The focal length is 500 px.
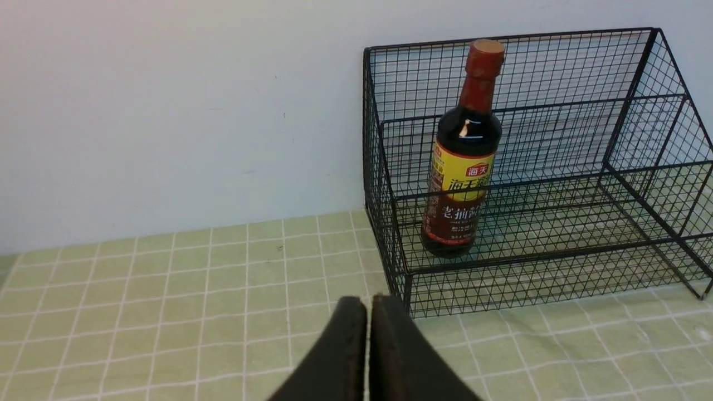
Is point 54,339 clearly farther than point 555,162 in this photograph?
No

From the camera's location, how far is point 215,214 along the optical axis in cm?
68.0

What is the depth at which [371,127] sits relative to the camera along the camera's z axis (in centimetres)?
57.0

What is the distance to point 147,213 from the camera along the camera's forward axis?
0.659 m

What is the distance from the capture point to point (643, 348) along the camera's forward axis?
545mm

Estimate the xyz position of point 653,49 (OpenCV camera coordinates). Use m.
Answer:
(0.379, -0.202, 0.649)

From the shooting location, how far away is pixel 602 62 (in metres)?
0.653

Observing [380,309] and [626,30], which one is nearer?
[380,309]

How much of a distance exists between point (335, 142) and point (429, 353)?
0.565 meters

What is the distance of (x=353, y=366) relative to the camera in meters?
0.084

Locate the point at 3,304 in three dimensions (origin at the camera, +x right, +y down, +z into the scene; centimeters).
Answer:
(-41.9, 11.6, 59.4)

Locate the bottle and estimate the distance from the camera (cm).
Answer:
(465, 162), 50.6 cm

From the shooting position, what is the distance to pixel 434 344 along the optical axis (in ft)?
1.787

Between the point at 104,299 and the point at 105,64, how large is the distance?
26.9 centimetres

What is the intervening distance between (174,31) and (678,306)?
2.101 feet

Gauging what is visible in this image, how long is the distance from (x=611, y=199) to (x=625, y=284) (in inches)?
6.21

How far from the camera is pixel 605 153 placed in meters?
0.752

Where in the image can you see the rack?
[584,184]

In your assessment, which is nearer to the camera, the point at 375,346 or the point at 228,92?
the point at 375,346
